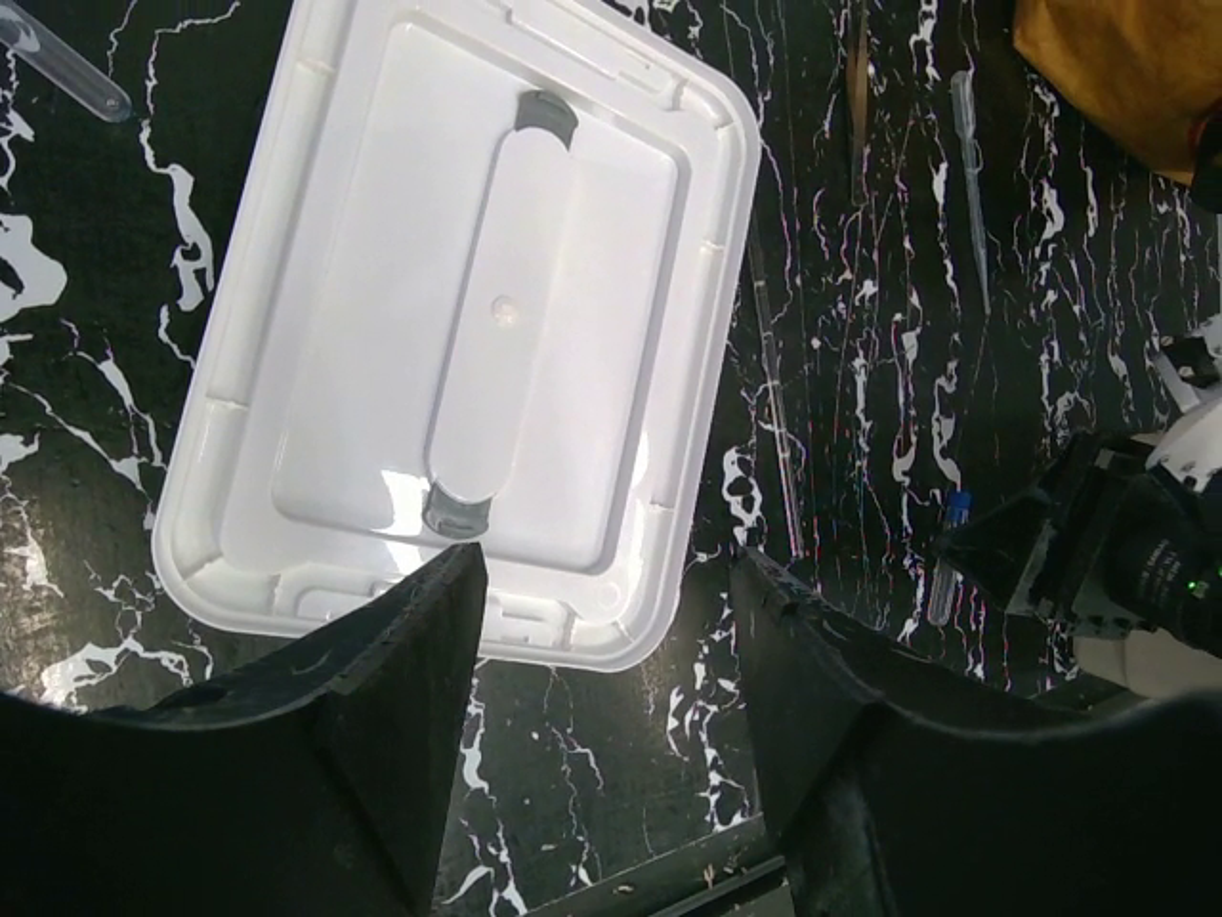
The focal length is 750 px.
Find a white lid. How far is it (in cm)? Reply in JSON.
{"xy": [468, 325], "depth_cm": 31.8}
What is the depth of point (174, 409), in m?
0.268
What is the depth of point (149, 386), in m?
0.264
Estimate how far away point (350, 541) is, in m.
0.292
